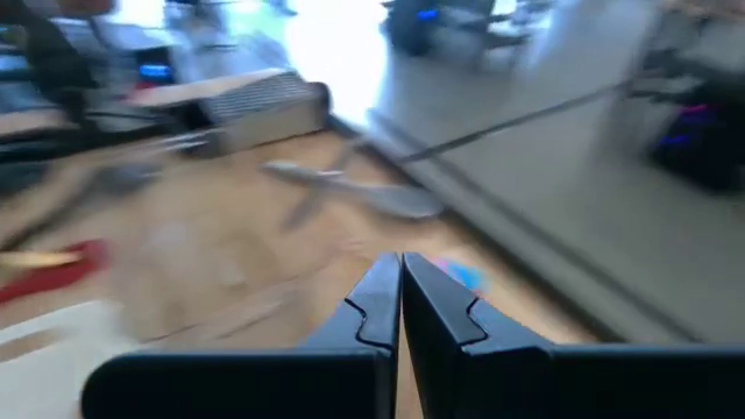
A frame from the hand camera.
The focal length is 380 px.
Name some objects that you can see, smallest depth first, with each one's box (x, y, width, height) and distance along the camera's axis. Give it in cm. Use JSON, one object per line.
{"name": "white plastic part", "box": [0, 300, 140, 119], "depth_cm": 30.1}
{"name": "red handled tool", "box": [0, 240, 108, 65], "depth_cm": 42.4}
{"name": "gray box", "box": [203, 72, 128, 78], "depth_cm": 60.3}

